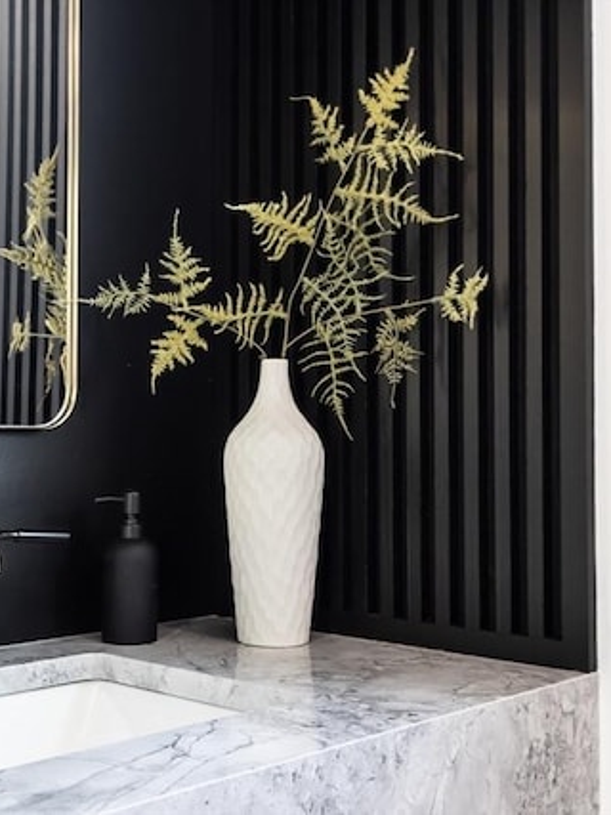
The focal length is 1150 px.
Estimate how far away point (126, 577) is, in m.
1.46
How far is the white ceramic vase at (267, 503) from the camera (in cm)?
145.9
